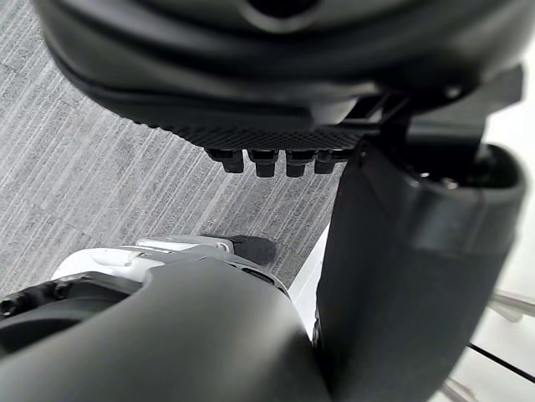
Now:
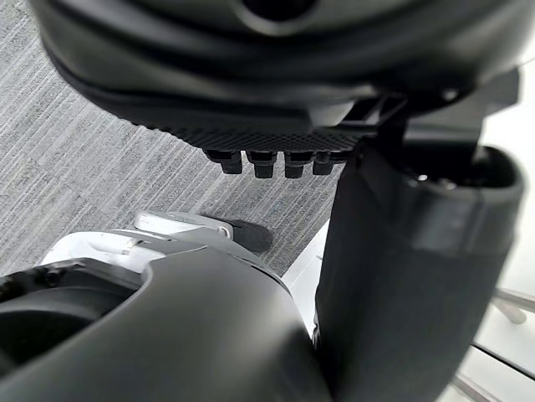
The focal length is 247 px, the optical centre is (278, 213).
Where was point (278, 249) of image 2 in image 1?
[282, 259]
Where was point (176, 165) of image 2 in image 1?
[172, 190]
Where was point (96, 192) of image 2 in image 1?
[99, 227]
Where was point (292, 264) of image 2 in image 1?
[299, 272]
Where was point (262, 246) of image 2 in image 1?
[265, 258]
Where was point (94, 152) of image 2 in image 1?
[93, 190]
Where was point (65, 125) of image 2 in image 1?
[62, 167]
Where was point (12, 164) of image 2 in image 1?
[16, 212]
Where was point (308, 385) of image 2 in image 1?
on the gripper
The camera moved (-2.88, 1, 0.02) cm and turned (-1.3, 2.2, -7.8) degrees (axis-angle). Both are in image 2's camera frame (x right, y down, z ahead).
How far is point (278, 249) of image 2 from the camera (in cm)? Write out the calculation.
Same point in image 1: (282, 259)
Lens distortion: small
Corrected for the turn = (282, 259) rotated by (1.3, -2.2, 7.8) degrees = (267, 253)
Disparity in x = 267 - 278 = -11 px
Pixels from centre = 267 - 278 = -11 px
Depth = (focal length * move right - pixels from centre * move ahead) / disparity = (247 * (-2.88) - (-11) * 0.02) / (-11) = (-711.36 - (-0.22)) / (-11) = -711.14 / (-11) = 64.6 cm
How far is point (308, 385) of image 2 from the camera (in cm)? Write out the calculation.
Same point in image 1: it moves with the camera, so can't triangulate
Depth by eye: about 6.1 cm
